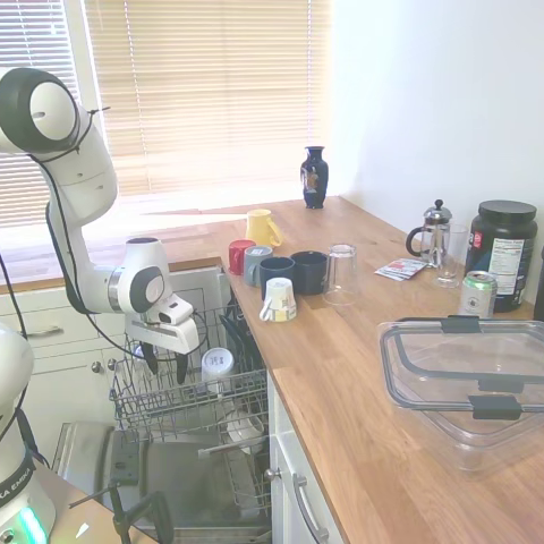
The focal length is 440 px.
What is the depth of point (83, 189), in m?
0.701
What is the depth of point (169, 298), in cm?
97.0
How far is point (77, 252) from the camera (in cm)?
83.9
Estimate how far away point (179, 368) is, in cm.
101.5
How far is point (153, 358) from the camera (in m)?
1.073
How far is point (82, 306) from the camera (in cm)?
87.4
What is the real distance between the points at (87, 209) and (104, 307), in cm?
22.2
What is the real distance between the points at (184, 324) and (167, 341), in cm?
7.3
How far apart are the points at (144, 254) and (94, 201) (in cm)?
19.8
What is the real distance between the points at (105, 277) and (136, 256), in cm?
7.2
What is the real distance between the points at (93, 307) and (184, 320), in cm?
19.1
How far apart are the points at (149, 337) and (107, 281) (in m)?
0.220
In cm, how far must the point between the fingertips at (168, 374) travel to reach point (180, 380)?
5.1
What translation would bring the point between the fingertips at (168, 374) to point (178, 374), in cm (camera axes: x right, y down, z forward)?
3.1, -0.9, -4.1
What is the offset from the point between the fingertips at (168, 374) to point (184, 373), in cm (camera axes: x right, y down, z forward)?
4.3, -1.0, -3.2
